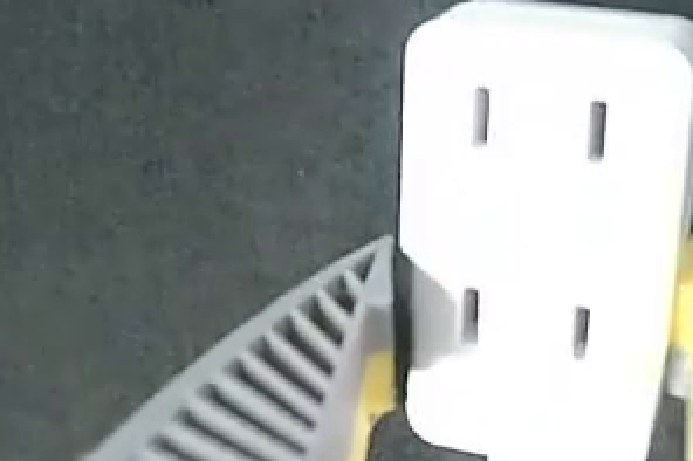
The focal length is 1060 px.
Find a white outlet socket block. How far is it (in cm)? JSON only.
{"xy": [553, 115], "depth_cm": 11.8}
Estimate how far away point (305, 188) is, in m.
0.158
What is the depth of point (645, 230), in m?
0.117
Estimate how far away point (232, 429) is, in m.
0.094
